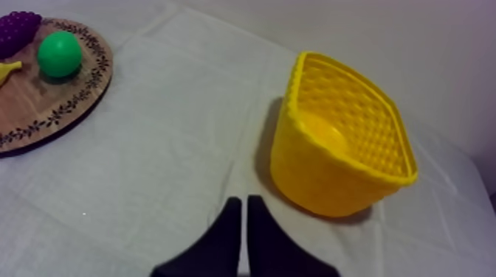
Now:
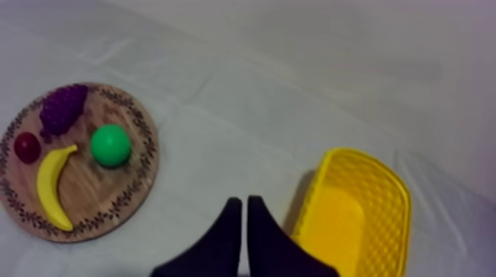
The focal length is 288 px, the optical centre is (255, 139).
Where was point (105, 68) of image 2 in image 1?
[60, 13]
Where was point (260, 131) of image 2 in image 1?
[221, 62]
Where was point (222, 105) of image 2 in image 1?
[180, 41]
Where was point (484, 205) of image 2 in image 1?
[460, 154]
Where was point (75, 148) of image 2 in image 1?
[19, 65]
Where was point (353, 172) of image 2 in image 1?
[328, 88]
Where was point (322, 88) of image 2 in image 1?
[280, 36]
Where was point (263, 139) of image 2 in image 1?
[225, 68]
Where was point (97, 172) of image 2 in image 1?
[39, 87]
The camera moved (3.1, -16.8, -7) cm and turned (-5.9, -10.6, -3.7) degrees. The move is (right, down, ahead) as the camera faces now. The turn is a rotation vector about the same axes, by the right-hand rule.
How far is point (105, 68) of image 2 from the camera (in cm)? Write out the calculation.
Match in image 1: (60, 13)
Lens distortion: too large to triangulate
Estimated depth ≈ 53.2 cm
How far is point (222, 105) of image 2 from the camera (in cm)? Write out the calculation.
Match in image 1: (180, 41)
Lens distortion: too large to triangulate
Estimated depth ≈ 54.8 cm
